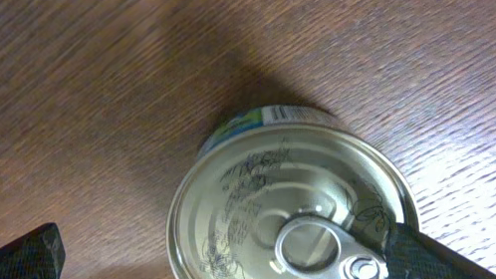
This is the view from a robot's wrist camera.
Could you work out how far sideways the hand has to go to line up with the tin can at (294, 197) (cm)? right 2.0
